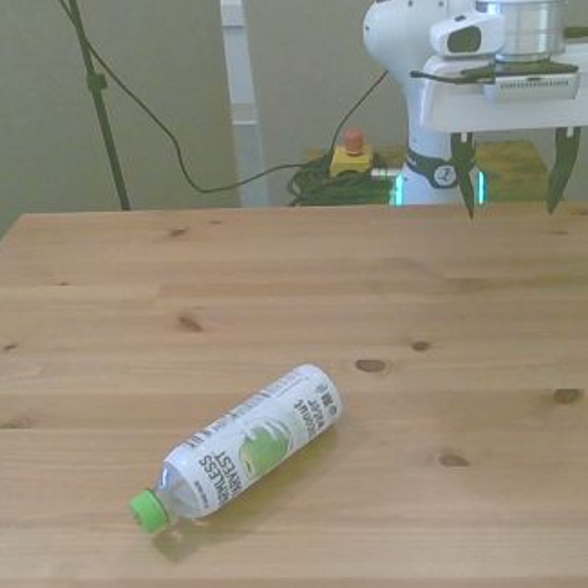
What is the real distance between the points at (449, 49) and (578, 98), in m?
0.141
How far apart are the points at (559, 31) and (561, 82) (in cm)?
5.4
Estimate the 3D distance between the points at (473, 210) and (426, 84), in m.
0.149
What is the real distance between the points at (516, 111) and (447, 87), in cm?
7.3
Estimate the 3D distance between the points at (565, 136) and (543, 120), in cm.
3.3
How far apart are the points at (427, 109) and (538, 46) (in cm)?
11.8
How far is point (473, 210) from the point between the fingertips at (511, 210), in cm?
4.5
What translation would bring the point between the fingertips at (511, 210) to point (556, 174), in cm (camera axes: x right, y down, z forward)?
4.0, -3.6, -3.0
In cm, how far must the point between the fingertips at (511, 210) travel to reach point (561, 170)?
6.8
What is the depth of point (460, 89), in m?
0.694
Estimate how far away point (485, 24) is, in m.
0.649
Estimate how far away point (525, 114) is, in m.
0.701
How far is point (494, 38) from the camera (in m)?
0.651
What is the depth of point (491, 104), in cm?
69.7
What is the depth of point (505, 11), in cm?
64.1
